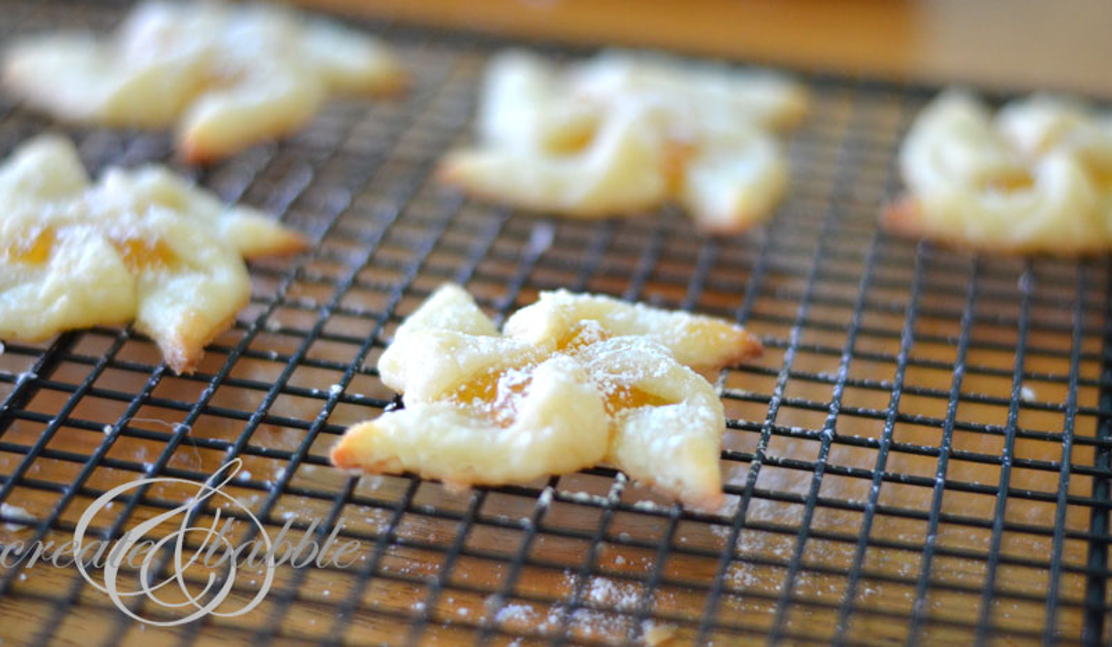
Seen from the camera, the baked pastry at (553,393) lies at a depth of 281 millimeters.
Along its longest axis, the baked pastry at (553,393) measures 70 millimeters.
